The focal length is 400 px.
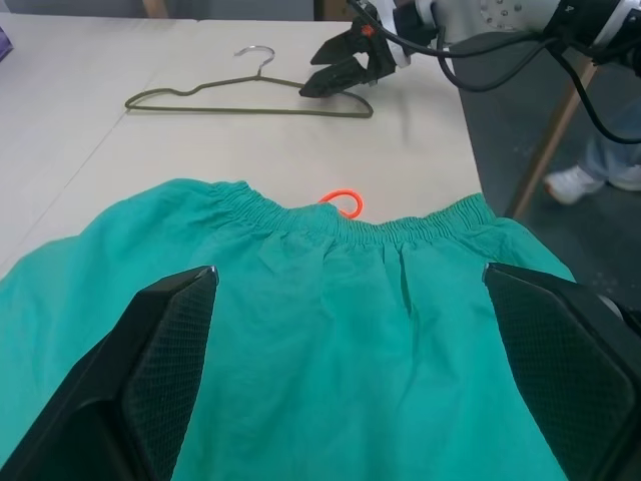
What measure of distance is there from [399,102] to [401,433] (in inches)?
14.13

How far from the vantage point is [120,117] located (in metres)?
0.450

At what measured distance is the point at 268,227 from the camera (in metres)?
0.287

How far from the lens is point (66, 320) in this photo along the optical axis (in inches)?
8.73

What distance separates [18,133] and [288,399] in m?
0.450

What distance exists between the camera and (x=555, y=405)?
0.075 m

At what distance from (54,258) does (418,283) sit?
23.6 centimetres

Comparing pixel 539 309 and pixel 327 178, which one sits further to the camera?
pixel 327 178

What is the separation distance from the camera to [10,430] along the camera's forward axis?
0.193 m

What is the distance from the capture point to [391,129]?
41.2 centimetres

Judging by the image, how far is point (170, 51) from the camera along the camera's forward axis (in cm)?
55.5

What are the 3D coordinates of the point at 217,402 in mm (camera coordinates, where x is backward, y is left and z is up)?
(-205, 54, -83)

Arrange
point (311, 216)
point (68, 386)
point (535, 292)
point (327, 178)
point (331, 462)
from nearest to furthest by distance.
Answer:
point (68, 386)
point (535, 292)
point (331, 462)
point (311, 216)
point (327, 178)

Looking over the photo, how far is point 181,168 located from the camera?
386 mm

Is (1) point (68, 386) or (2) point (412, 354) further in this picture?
(2) point (412, 354)

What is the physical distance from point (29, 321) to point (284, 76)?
39.1 centimetres

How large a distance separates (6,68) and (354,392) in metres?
0.652

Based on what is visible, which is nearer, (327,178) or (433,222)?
(433,222)

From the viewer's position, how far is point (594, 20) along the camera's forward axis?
29.5cm

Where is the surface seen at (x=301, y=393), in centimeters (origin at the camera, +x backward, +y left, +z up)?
(-21.1, 1.1, -8.0)

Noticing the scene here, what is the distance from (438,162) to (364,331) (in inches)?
8.13

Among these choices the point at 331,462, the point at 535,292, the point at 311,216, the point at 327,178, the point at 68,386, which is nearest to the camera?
the point at 68,386

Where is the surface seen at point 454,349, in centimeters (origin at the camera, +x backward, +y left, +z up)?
(-21.9, -7.3, -5.9)
